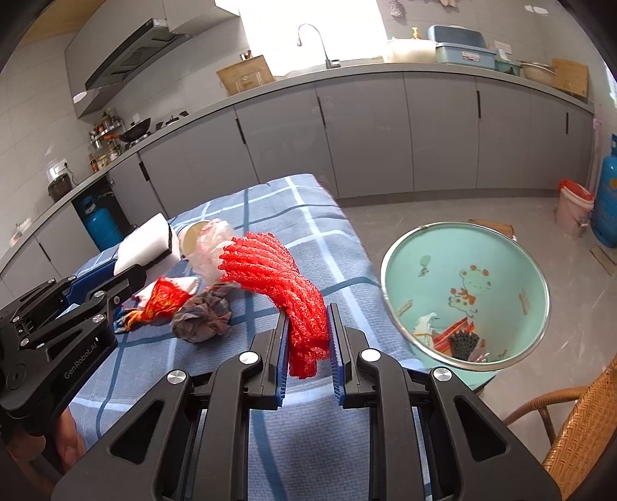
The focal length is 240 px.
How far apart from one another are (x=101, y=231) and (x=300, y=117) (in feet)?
5.62

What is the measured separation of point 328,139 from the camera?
3.583 ft

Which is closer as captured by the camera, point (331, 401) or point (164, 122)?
point (331, 401)

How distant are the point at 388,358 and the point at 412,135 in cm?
121.8

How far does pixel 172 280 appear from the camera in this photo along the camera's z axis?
1.005 feet

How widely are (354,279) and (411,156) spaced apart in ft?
3.58

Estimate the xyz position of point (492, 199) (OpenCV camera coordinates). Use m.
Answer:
(1.136, -0.326, 1.092)

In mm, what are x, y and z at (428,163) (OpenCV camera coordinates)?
(649, -469, 1072)

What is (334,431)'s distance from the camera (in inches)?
5.27

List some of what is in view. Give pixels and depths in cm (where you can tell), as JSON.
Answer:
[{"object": "clear crinkled plastic bag", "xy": [210, 247]}, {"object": "red foam mesh fruit sleeve", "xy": [284, 278]}, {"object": "crumpled patterned wad", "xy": [203, 316], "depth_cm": 21.8}]

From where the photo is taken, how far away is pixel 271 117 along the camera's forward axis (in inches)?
41.33

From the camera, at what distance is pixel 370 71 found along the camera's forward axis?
0.82 metres

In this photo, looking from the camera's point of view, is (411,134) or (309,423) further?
(411,134)

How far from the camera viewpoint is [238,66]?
1180mm

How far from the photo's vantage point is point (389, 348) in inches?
6.85

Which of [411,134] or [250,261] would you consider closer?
[250,261]

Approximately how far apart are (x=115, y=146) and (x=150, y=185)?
1.07 m

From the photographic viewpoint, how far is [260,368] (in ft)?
0.24
